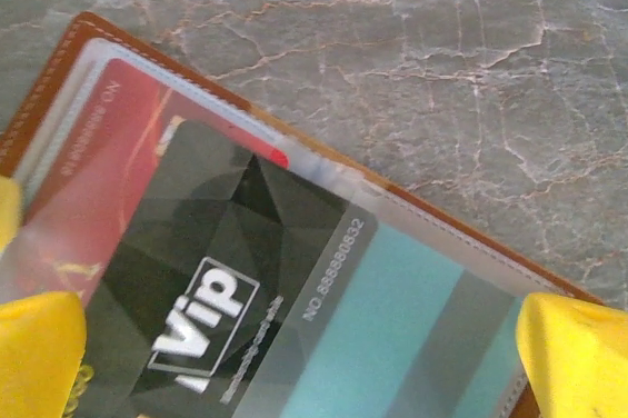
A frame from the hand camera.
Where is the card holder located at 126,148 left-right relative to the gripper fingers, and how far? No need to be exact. Estimate: 4 centimetres to the left.
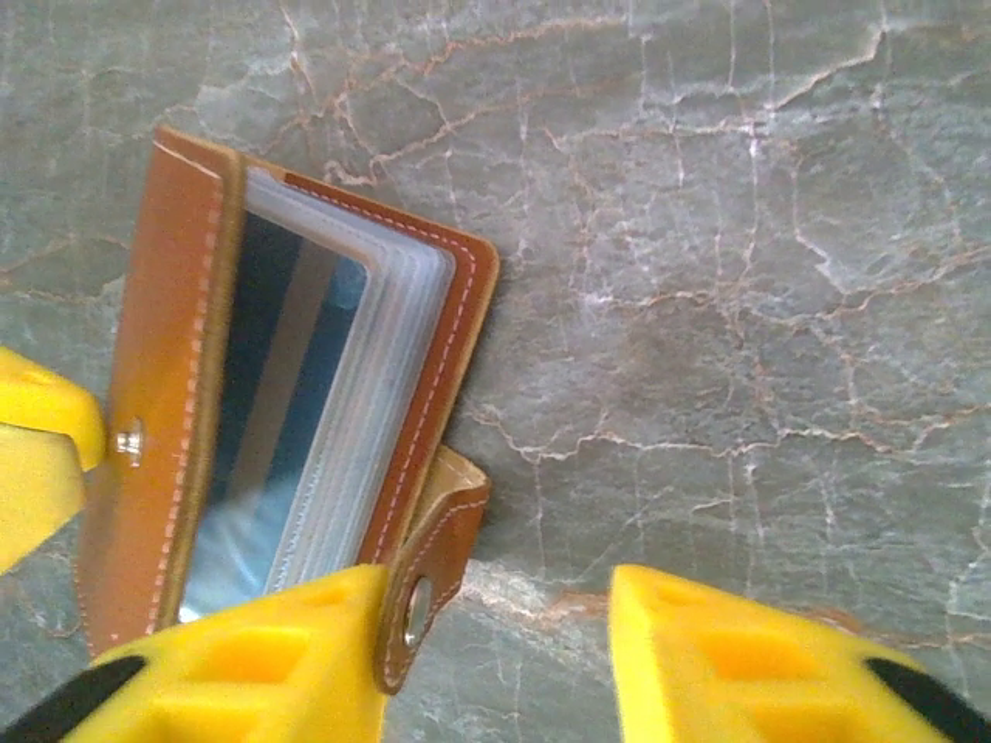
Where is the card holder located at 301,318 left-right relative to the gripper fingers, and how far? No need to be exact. Estimate: 4 centimetres to the left.
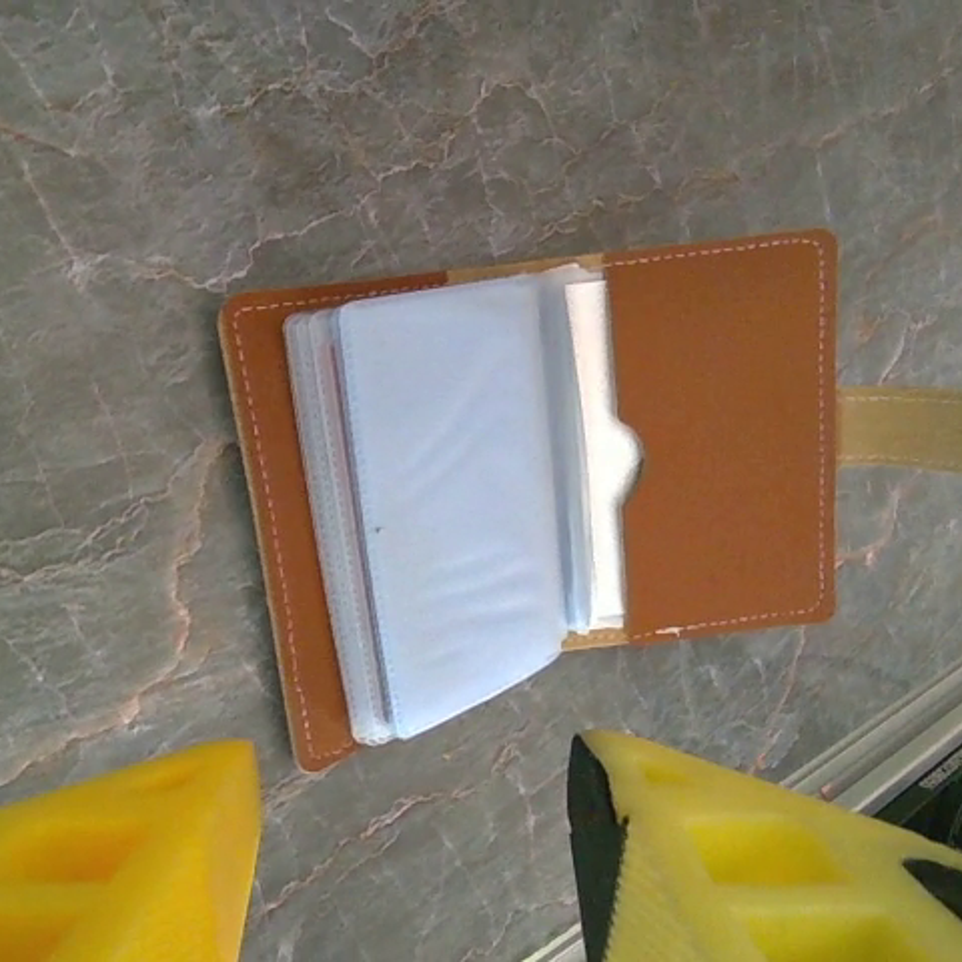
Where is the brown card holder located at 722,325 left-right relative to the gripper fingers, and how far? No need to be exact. Estimate: 8 centimetres to the right.
